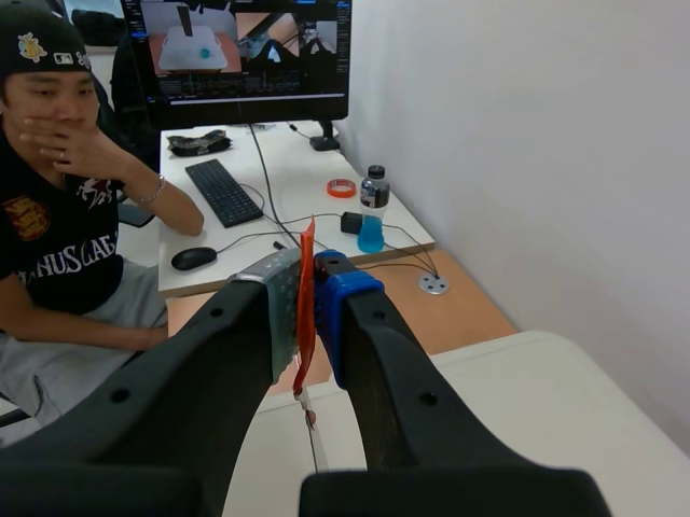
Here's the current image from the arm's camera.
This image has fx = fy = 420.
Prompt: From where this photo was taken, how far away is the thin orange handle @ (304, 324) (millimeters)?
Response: Close to 122mm.

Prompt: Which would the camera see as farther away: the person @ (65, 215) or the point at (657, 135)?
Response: Looks like the person @ (65, 215).

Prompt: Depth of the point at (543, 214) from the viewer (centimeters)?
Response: The camera is 77.7cm from the point at (543, 214).

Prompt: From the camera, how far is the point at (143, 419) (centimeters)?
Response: Approximately 6.1cm.

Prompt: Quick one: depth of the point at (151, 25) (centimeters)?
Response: The depth is 110.0cm.

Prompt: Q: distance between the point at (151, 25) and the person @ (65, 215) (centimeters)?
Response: Close to 57.7cm.

